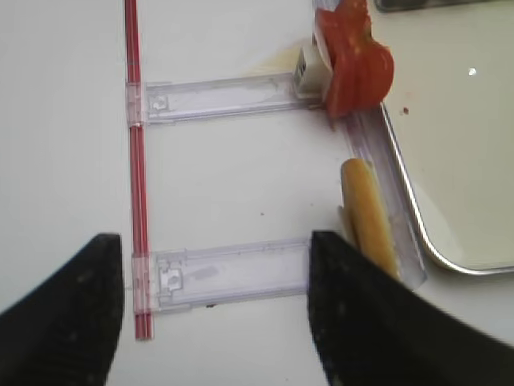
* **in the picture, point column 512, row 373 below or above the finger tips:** below
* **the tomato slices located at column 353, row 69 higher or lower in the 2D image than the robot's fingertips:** higher
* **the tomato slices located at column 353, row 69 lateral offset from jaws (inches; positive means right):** +4
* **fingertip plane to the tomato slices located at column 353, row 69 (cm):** 22
